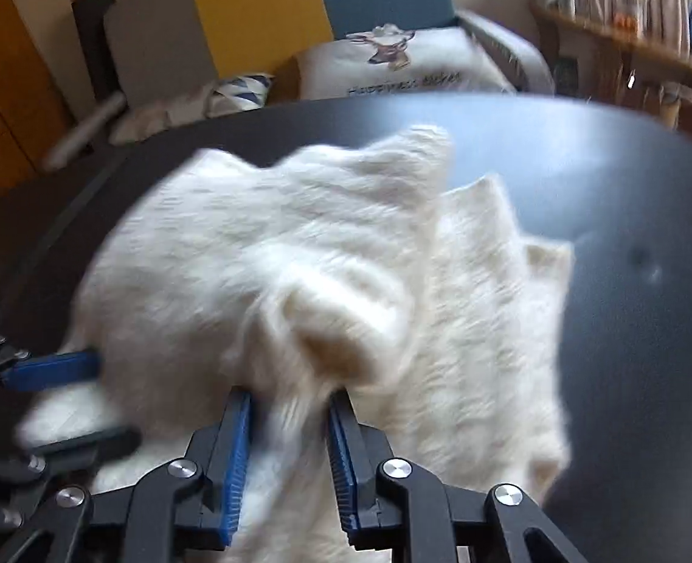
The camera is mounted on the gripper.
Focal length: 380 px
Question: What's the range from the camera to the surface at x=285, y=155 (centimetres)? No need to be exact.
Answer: I'd say 37 centimetres.

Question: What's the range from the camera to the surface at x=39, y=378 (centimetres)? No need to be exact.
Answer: It's roughly 14 centimetres from the lens.

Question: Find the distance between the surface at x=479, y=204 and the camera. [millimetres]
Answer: 223 millimetres.

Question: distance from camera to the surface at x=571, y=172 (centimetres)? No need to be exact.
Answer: The camera is 29 centimetres from the surface at x=571, y=172.

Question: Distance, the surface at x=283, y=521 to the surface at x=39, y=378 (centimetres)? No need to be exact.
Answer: About 15 centimetres, straight-line.

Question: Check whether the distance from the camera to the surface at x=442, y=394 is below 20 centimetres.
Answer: Yes

